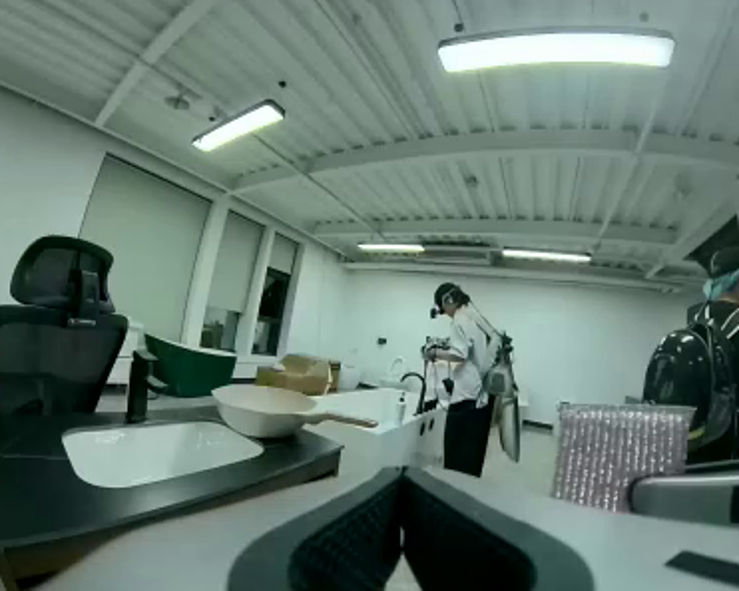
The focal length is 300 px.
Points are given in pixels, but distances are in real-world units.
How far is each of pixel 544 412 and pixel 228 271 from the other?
17.429ft

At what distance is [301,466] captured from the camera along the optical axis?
0.648 m

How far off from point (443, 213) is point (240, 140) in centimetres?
266.7

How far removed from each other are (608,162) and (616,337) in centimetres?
303.6

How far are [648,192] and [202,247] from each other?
17.264 ft

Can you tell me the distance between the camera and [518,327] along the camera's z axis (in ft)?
14.871

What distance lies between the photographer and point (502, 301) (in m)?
4.748

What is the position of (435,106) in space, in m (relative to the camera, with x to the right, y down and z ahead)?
(0.483, -1.487, 2.126)

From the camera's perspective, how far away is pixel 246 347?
4.548m

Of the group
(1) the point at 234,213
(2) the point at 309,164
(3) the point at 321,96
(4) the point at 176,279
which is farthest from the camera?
(1) the point at 234,213

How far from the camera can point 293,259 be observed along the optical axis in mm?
5417

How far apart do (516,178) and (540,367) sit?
3032mm

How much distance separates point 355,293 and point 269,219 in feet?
7.182

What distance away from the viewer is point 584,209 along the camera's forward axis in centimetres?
290.7

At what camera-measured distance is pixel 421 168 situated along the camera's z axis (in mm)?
3029

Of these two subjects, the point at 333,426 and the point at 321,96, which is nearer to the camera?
the point at 333,426

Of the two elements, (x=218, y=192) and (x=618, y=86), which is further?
(x=218, y=192)

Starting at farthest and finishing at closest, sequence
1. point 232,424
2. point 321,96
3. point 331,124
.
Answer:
point 331,124 → point 321,96 → point 232,424

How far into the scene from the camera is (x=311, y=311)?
5541mm

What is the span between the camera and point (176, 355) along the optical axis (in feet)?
9.712

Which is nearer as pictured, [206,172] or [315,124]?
[315,124]

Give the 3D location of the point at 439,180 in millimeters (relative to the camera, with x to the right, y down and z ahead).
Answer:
(751, -1291, 3184)

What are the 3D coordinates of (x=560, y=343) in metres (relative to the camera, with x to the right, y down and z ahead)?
(3.013, 0.724, 4.157)
